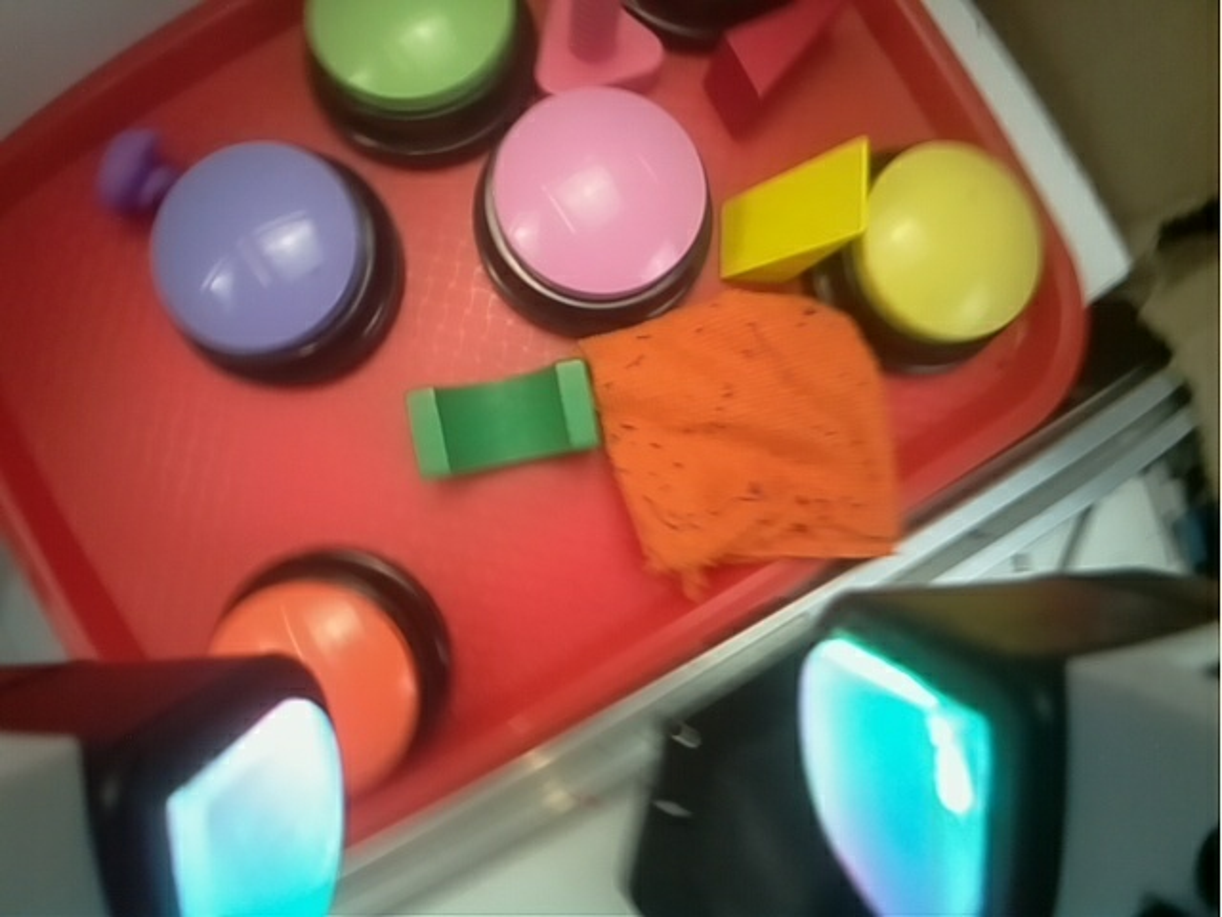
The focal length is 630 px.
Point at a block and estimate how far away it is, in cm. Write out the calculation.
Location: (503, 419)
Opposite edges: (413, 439), (594, 402)
Span in pixels = √((594 - 413)² + (439 - 402)²) = 185 px
Physical span ≈ 6.0 cm
Depth = focal length × physical span / span in pixels = 630 × 6.0 / 185 = 20.4 cm
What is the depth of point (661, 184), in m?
0.204
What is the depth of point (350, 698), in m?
0.200
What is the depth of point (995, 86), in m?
0.268
